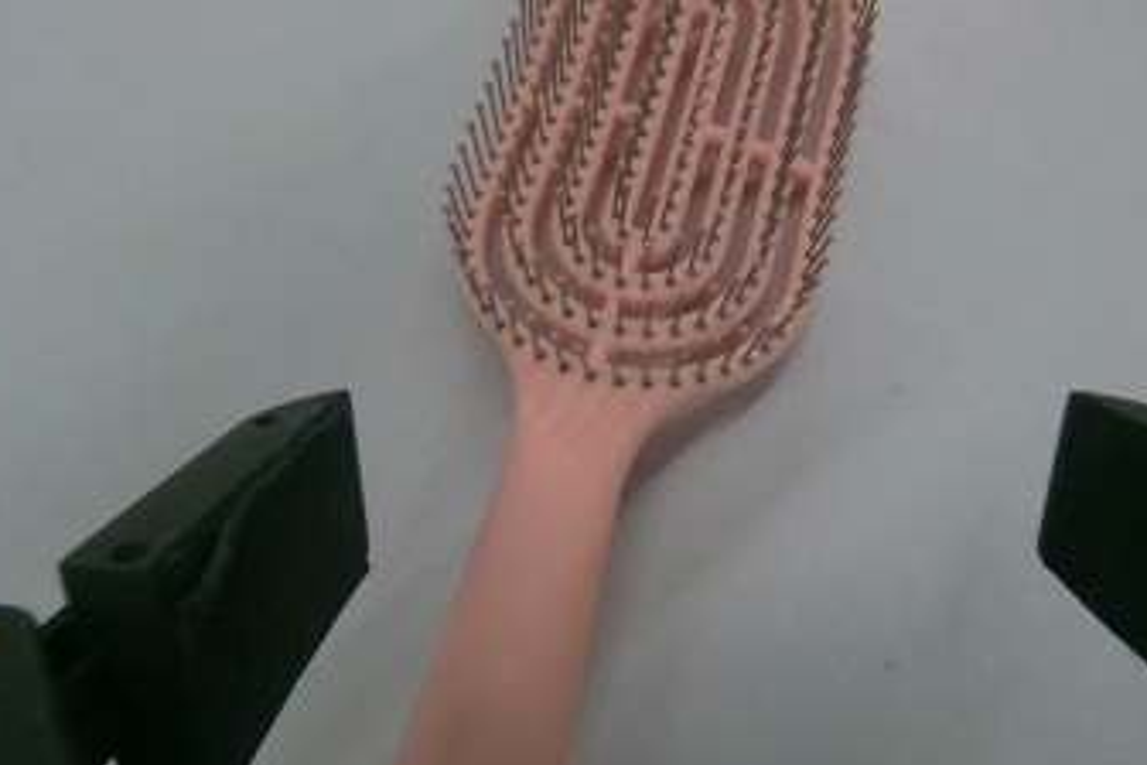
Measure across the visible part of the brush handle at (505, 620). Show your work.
Physical size ≈ 2.2 cm
Edge pixels: (456, 608), (589, 641)
Apparent size = √((589 - 456)² + (641 - 608)²) = 137 px
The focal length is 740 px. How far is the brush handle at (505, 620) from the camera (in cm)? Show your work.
Depth = focal length · physical size / apparent size = 740 · 2.2 / 137 = 11.9 cm
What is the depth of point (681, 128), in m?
0.146
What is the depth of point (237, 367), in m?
0.152
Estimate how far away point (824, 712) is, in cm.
13.8
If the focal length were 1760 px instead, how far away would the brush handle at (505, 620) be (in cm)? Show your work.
Depth = focal length · physical size / apparent size = 1760 · 2.2 / 137 = 28.3 cm
